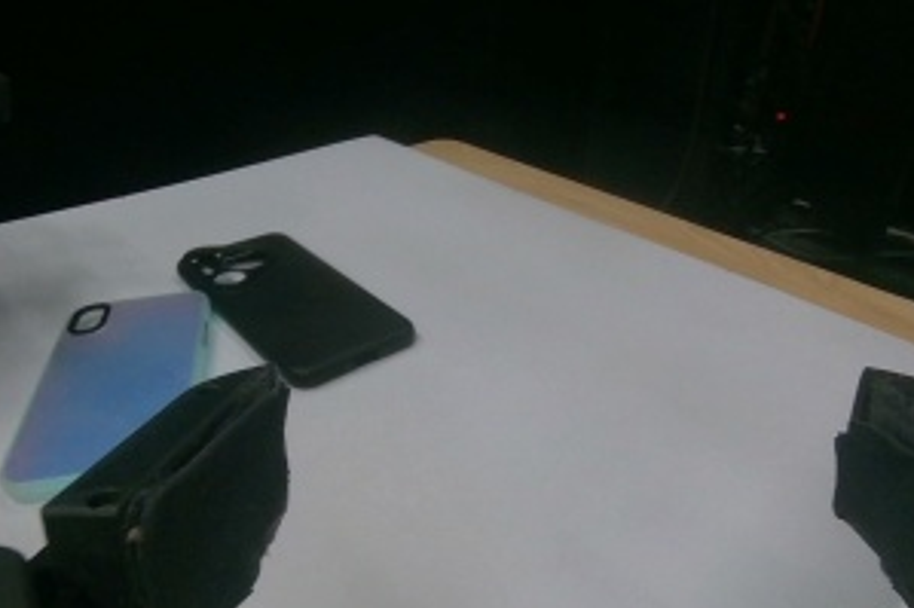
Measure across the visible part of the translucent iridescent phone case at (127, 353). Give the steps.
Actual size ~ 12.6 cm
Edges: (10, 446), (199, 297)
Size in the image = sqrt((199 - 10)**2 + (446 - 297)**2) = 241 px
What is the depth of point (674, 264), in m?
0.460
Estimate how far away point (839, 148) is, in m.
1.741
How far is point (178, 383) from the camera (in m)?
0.320
